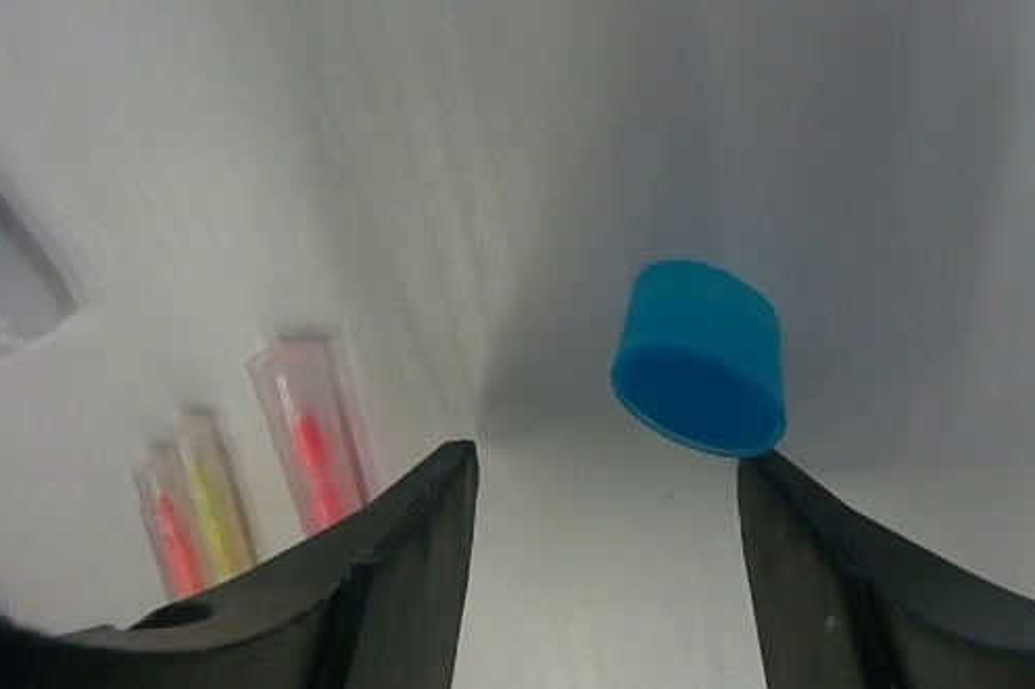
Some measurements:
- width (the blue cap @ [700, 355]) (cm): 2.6
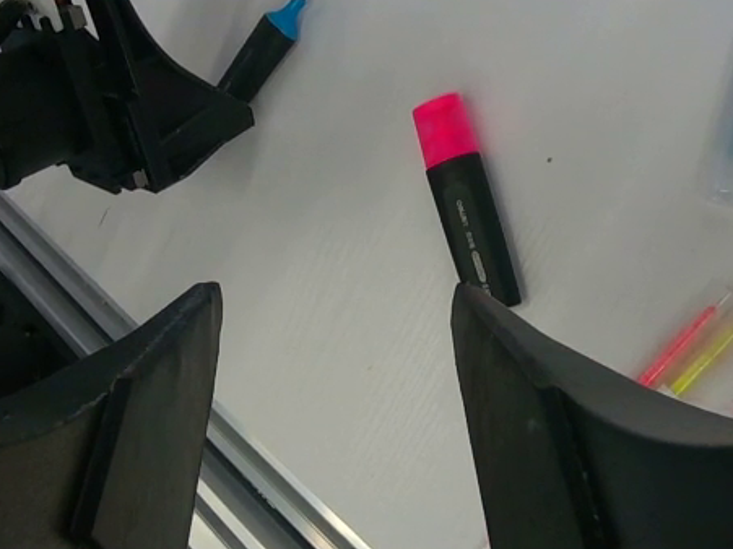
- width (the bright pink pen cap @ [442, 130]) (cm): 2.7
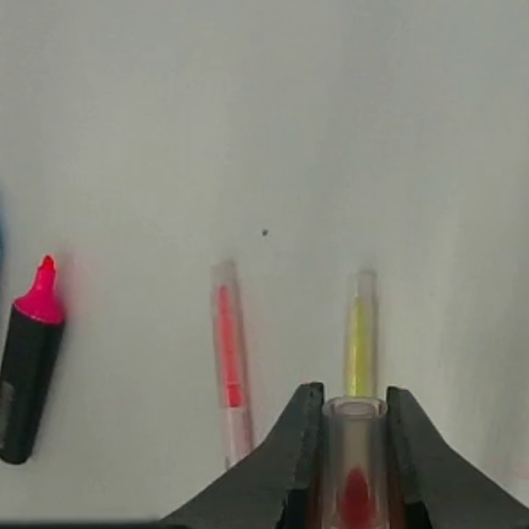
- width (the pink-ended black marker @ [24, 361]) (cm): 2.5
